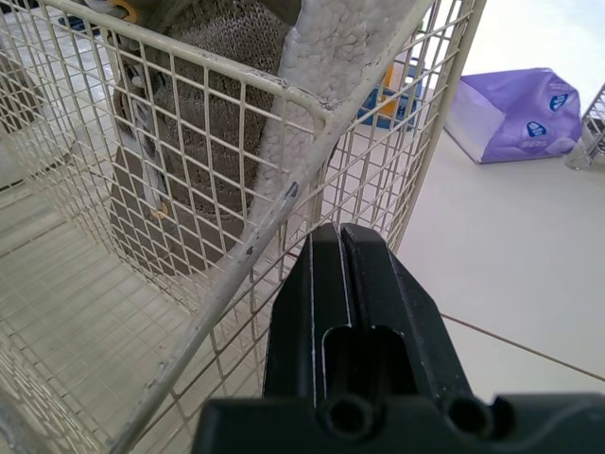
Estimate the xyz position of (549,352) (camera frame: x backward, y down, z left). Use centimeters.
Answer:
(-24.8, 8.7, -16.9)

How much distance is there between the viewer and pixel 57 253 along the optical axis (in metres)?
0.267

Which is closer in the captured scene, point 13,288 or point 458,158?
point 13,288

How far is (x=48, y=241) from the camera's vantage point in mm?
272

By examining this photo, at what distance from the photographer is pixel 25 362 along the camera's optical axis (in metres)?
0.219

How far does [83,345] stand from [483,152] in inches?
15.91

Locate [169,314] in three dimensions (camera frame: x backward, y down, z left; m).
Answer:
(-0.244, 0.059, 0.089)

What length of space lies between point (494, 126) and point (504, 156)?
0.117 ft

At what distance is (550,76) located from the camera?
401mm

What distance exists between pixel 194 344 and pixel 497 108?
0.421 m

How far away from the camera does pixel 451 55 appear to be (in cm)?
13.0

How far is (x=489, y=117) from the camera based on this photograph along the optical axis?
39.7 cm

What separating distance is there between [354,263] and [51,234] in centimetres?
28.6

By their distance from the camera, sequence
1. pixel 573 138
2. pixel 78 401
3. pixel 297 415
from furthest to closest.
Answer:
pixel 573 138 > pixel 78 401 > pixel 297 415

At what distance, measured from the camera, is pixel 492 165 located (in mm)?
406

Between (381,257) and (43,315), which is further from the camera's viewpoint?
(43,315)

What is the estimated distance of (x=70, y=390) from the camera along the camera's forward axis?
21.1 centimetres

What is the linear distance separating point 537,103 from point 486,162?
0.079m

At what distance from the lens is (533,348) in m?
0.249

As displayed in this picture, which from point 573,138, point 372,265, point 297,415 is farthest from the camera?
point 573,138

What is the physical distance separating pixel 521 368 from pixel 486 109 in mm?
280

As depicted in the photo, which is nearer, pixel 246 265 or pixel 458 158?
pixel 246 265

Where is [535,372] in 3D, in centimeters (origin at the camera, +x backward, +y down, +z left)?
(-23.7, 9.6, -15.2)
